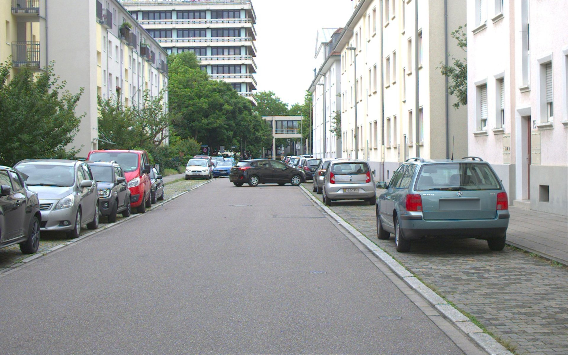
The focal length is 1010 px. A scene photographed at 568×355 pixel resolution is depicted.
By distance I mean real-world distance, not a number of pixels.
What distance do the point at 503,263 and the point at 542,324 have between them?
5.20 m

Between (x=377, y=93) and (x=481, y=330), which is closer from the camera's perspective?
(x=481, y=330)

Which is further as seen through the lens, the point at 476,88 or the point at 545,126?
the point at 476,88

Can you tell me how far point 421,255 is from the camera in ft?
51.3

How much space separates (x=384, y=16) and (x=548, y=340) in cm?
4915

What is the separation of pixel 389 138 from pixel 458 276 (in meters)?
40.6

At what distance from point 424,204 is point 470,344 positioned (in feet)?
22.4

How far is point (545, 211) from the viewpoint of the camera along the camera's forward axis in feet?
76.9

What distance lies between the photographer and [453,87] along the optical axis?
125ft

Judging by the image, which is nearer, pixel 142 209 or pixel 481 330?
pixel 481 330

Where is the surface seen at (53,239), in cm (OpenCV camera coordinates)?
(-464, 132, 2061)

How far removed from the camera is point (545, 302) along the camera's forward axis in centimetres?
1060

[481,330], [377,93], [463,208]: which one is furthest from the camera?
[377,93]

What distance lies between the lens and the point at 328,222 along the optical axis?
950 inches

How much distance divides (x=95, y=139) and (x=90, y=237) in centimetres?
3242

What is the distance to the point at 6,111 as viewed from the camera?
3734 centimetres

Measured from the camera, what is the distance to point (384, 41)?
55.1m

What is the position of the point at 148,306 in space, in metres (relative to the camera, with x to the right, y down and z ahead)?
(-1.41, 1.38, 10.68)

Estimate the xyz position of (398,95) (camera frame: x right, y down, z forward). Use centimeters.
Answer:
(583, -388, 5081)

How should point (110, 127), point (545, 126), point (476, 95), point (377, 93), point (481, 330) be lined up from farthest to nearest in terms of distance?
1. point (110, 127)
2. point (377, 93)
3. point (476, 95)
4. point (545, 126)
5. point (481, 330)

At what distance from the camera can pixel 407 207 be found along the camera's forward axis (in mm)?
15526

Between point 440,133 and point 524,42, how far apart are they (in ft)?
40.4

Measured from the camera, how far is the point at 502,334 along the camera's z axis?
342 inches
